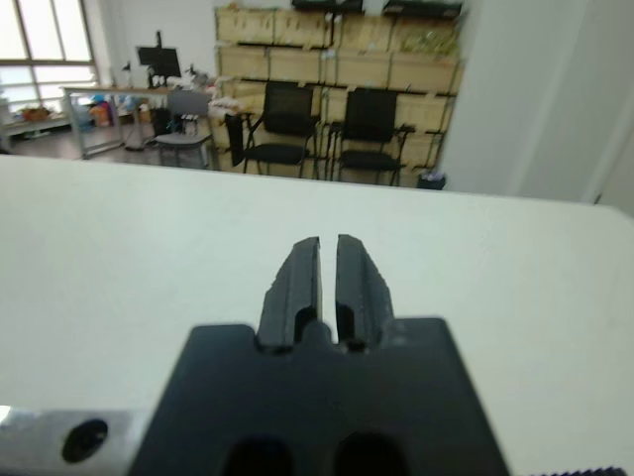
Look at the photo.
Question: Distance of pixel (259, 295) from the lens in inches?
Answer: 11.1

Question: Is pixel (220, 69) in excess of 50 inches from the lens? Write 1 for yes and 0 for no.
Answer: 1

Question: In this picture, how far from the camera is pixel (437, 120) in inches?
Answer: 108.6

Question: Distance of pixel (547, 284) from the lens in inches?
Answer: 13.4

